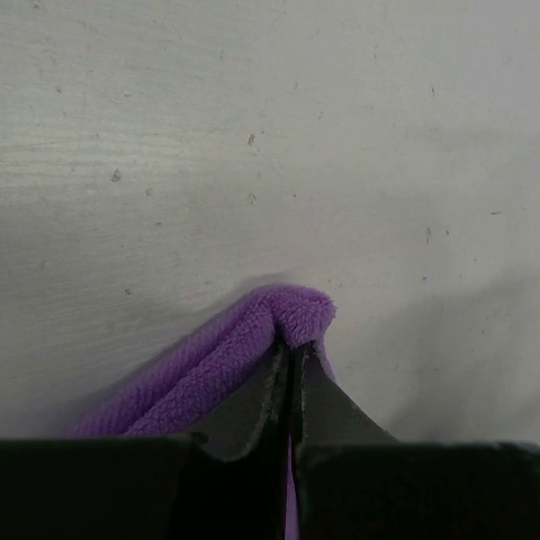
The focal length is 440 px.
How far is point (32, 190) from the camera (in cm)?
10.4
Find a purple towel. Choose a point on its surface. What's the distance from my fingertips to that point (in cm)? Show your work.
Where the fingertips would meet: at (296, 346), depth ≈ 14.8 cm
Purple towel: at (213, 362), depth ≈ 13.1 cm
Ahead = object depth − fingertip depth = 13.1 − 14.8 = -1.7 cm
Right of the fingertips ≈ -2.4 cm
Down from the fingertips ≈ 0.2 cm
Distance = √(ahead² + right² + down²) = √((-1.7)² + (-2.4)² + 0.2²) = 2.9 cm
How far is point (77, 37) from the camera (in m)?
0.11
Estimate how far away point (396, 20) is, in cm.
18.0
